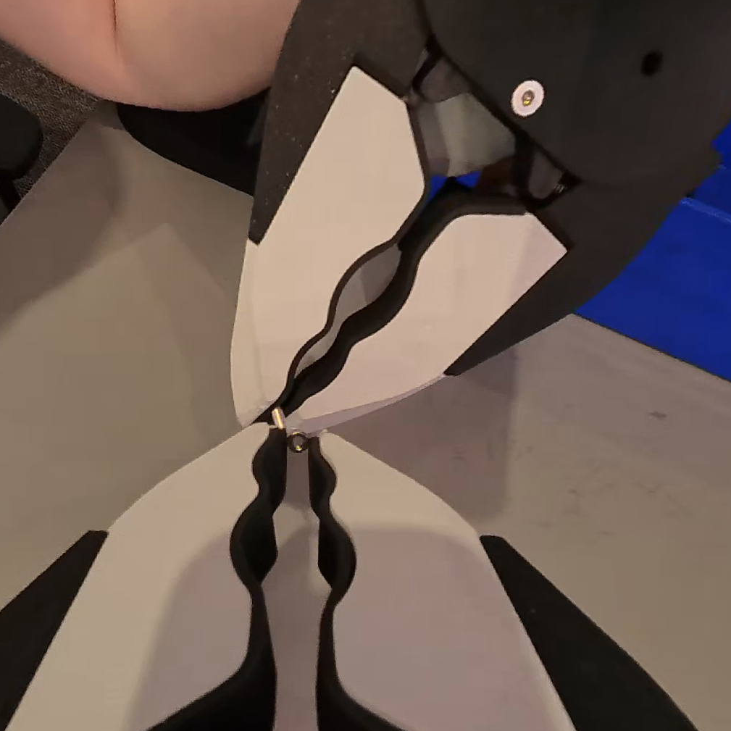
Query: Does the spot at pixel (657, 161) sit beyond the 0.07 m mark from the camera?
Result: yep
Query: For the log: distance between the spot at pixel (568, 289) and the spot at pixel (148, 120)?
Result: ~0.323 m
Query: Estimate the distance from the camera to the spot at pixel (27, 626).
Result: ~0.066 m
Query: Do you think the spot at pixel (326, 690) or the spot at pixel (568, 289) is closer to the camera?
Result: the spot at pixel (326, 690)
